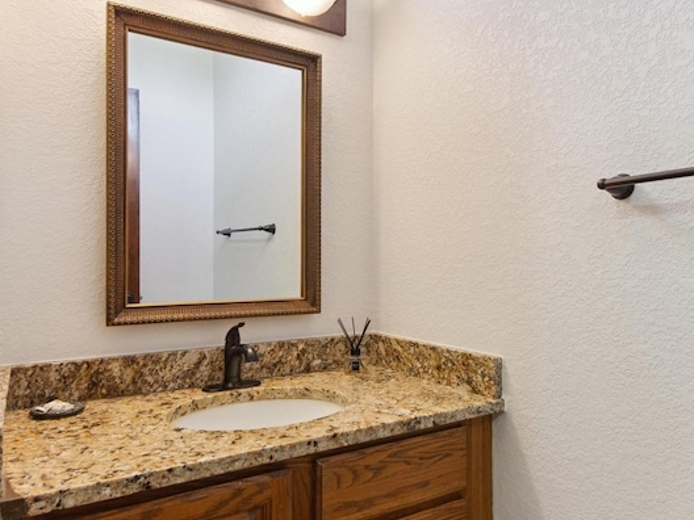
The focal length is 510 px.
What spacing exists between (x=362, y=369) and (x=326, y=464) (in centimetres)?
60

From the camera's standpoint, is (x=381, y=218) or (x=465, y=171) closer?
(x=465, y=171)

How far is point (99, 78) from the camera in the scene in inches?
52.0

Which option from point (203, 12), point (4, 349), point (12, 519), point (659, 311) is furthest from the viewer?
point (203, 12)

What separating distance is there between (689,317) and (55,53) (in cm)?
153

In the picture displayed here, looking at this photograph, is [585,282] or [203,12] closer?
[585,282]

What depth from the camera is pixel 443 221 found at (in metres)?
1.47

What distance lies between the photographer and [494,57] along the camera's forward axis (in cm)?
132

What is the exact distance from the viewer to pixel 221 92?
149 cm

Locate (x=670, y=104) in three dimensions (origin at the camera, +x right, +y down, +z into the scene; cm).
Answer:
(62, -30, 96)

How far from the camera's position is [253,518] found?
97 cm

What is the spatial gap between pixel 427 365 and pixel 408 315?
181mm

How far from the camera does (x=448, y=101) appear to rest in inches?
57.1

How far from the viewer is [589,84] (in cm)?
110

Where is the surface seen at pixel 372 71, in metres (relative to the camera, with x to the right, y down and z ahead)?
(0.09, -0.66, 1.76)

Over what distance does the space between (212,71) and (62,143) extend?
45 cm

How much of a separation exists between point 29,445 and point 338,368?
35.1 inches

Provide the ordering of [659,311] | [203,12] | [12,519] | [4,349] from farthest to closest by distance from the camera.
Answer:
[203,12], [4,349], [659,311], [12,519]

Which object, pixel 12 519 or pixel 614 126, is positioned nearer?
pixel 12 519

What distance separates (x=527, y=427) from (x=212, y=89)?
1.25 m

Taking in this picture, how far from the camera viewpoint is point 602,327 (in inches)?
42.0

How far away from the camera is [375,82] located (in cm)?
176

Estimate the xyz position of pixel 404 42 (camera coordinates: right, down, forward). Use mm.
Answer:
(185, -700, 1629)
